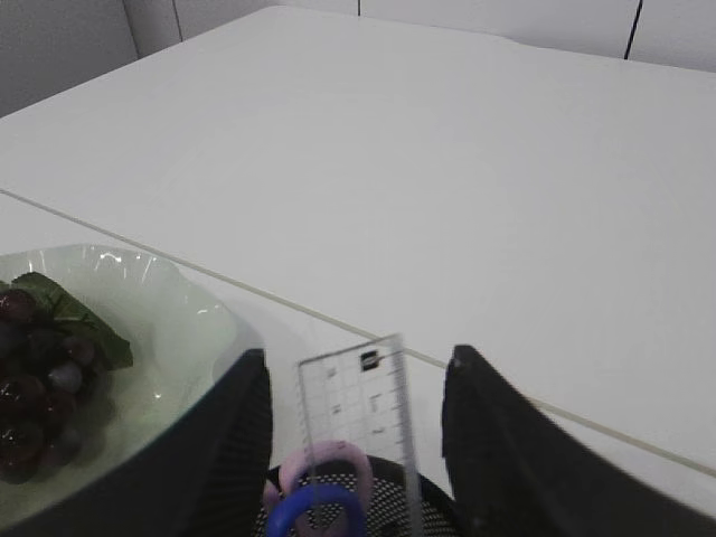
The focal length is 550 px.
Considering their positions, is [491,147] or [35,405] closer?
[35,405]

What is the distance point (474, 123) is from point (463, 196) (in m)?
0.141

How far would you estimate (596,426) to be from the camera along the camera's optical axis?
285 mm

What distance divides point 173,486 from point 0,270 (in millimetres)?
309

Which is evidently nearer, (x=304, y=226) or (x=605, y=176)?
(x=304, y=226)

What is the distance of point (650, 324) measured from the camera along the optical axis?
0.341m

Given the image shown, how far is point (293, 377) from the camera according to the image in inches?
12.59

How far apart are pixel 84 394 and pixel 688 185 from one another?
47.5 centimetres

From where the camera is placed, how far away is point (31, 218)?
1.509 ft

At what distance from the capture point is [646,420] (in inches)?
11.36

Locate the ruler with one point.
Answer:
(358, 431)

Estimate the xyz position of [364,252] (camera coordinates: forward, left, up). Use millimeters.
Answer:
(408, -3, -4)

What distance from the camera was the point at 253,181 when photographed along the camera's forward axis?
49.5cm

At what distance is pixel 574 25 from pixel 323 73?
1.137 ft

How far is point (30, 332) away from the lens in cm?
27.8

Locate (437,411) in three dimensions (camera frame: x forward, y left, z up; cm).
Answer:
(29.6, -4.2, -8.8)

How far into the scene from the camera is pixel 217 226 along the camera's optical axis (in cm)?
44.2

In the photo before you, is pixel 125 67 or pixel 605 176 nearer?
pixel 605 176

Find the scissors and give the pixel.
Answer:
(316, 492)
